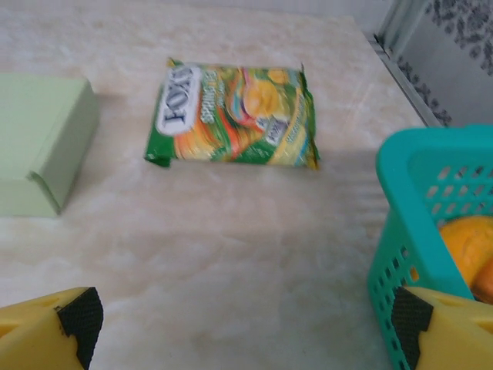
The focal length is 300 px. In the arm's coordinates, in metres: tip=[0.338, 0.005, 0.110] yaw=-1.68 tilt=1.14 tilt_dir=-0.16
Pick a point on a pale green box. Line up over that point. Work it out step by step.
Pale green box: at (48, 113)
Going straight down, the gripper lands at: (228, 362)
Gap right in the picture ≈ -0.136 m
Gap up in the picture ≈ 0.144 m
Picture right, in the arm's axes = (cos(yaw), sin(yaw)) = (cos(-1.68), sin(-1.68)) = (-0.109, -0.994)
Picture up, in the arm's axes = (-sin(yaw), cos(yaw)) = (0.994, -0.109)
Move = gap right × picture right + gap up × picture up = -0.136 × (-0.109, -0.994) + 0.144 × (0.994, -0.109) = (0.158, 0.119) m
Target = tip + move = (0.338, 0.005) + (0.158, 0.119) = (0.496, 0.124) m
Distance to move = √(0.158² + 0.119²) = 0.198 m
Lined up already (within 0.02 m)? 0.198 ≥ 0.02, so no
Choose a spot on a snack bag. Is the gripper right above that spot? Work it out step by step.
Snack bag: at (221, 113)
Going straight down, the gripper lands at: (228, 362)
Gap right in the picture ≈ -0.014 m
Gap up in the picture ≈ 0.182 m
Picture right, in the arm's axes = (cos(yaw), sin(yaw)) = (cos(-1.68), sin(-1.68)) = (-0.109, -0.994)
Picture up, in the arm's axes = (-sin(yaw), cos(yaw)) = (0.994, -0.109)
Move = gap right × picture right + gap up × picture up = -0.014 × (-0.109, -0.994) + 0.182 × (0.994, -0.109) = (0.182, -0.006) m
Target = tip + move = (0.338, 0.005) + (0.182, -0.006) = (0.520, -0.001) m
Distance to move = √(0.182² + (-0.006)²) = 0.182 m
Lined up (within 0.02 m)? 0.182 ≥ 0.02, so no
